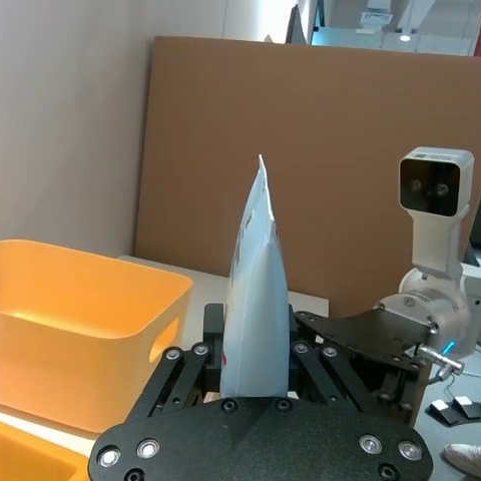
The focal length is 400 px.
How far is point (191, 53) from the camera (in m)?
0.84
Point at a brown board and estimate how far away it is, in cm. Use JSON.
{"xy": [316, 149], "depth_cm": 80.7}
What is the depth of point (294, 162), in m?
0.82
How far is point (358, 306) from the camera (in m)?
0.85
